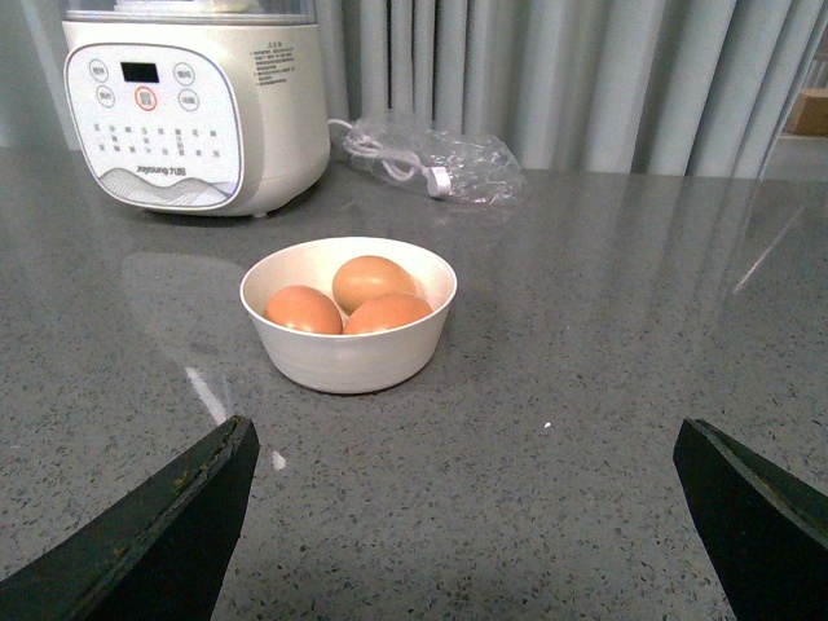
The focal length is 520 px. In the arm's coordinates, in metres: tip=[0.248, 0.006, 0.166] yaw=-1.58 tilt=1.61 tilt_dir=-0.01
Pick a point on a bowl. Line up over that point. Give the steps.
Bowl: pixel (329, 362)
Going straight down, the gripper lands: below the image
Offset right in the image ≈ -0.051 m
Offset up in the image ≈ 0.132 m
Image right, in the arm's axes = (cos(yaw), sin(yaw)) = (cos(-1.58), sin(-1.58)) = (-0.009, -1.000)
Image up, in the arm's axes = (-sin(yaw), cos(yaw)) = (1.000, -0.009)
Move = offset right × image right + offset up × image up = -0.051 × (-0.009, -1.000) + 0.132 × (1.000, -0.009) = (0.132, 0.050) m
New position = tip + move = (0.248, 0.006) + (0.132, 0.050) = (0.380, 0.056) m
Distance to move = √(0.132² + 0.050²) = 0.141 m
Already lined up (within 0.02 m)? 0.141 ≥ 0.02, so no
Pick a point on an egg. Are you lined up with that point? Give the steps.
Egg: pixel (298, 307)
Going straight down, the gripper lands: below the image
Offset right in the image ≈ -0.070 m
Offset up in the image ≈ 0.161 m
Image right, in the arm's axes = (cos(yaw), sin(yaw)) = (cos(-1.58), sin(-1.58)) = (-0.009, -1.000)
Image up, in the arm's axes = (-sin(yaw), cos(yaw)) = (1.000, -0.009)
Move = offset right × image right + offset up × image up = -0.070 × (-0.009, -1.000) + 0.161 × (1.000, -0.009) = (0.162, 0.069) m
New position = tip + move = (0.248, 0.006) + (0.162, 0.069) = (0.410, 0.075) m
Distance to move = √(0.162² + 0.069²) = 0.176 m
Lined up (within 0.02 m)? 0.176 ≥ 0.02, so no
